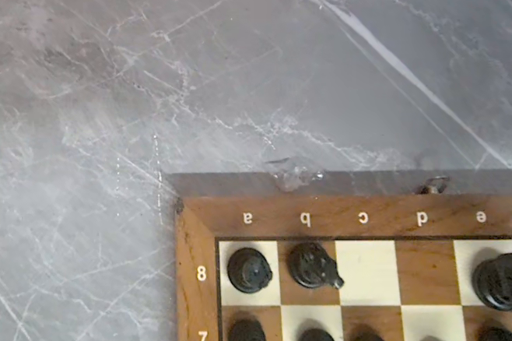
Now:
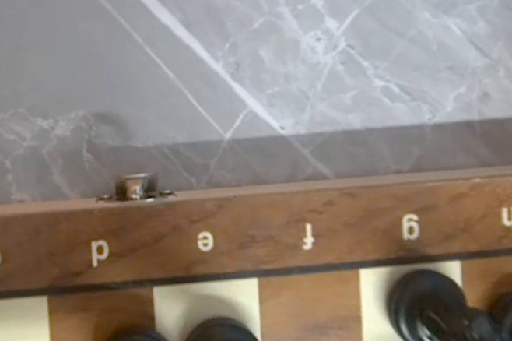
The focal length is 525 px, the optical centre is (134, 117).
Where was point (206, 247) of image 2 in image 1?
[482, 220]
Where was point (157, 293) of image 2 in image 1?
[455, 244]
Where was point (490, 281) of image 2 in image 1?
out of view
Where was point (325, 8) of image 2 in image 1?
out of view
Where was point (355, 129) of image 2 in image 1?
out of view
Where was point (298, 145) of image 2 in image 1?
out of view
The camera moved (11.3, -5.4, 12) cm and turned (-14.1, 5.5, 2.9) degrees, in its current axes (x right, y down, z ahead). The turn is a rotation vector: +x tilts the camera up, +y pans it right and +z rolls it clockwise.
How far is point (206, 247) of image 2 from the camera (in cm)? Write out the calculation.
Match in image 1: (482, 220)
Lens distortion: small, but non-square pixels can throw off triangulation
Depth ≈ 12.7 cm
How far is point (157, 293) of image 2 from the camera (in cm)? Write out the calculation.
Match in image 1: (455, 244)
Lens distortion: small, but non-square pixels can throw off triangulation
Depth ≈ 12.7 cm
